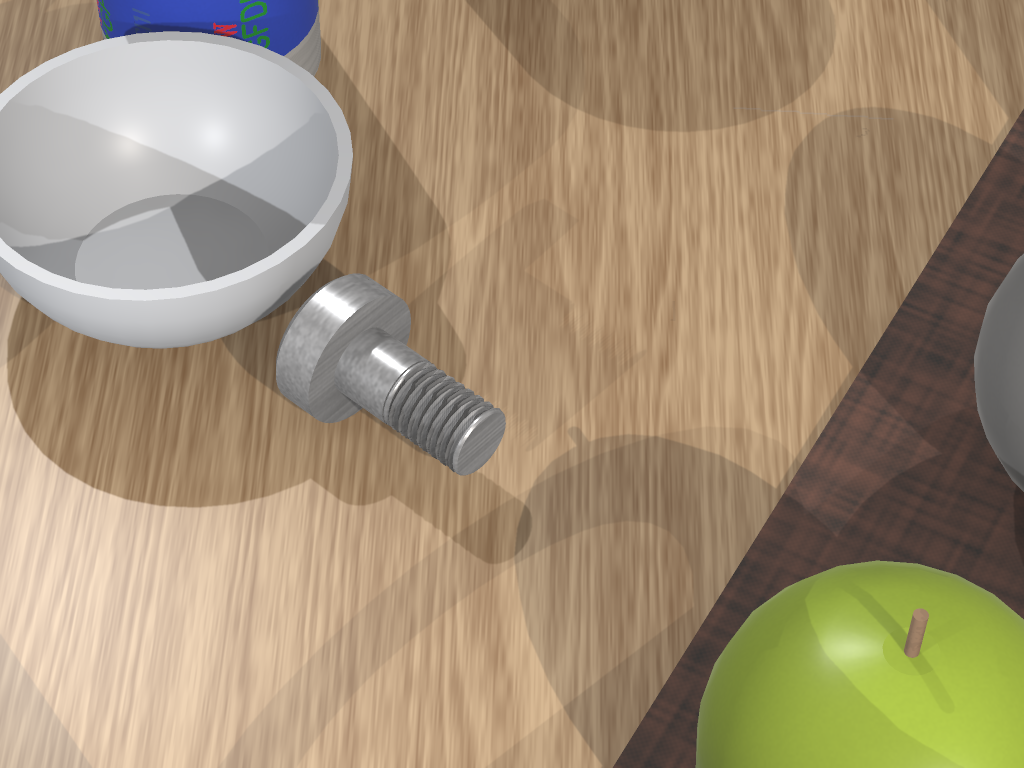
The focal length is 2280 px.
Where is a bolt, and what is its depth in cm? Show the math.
Location: (381, 374)
Opposite edges: (294, 315), (495, 450)
Span in pixels = √((495 - 294)² + (450 - 315)²) = 242 px
Real span ≈ 4.9 cm
Depth = focal length · real span / span in pixels = 2280 · 4.9 / 242 = 46.2 cm
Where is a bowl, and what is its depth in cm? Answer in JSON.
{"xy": [168, 186], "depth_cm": 51.6}
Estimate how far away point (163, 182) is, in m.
0.52
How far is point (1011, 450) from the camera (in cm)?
43.4
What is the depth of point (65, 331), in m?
0.49
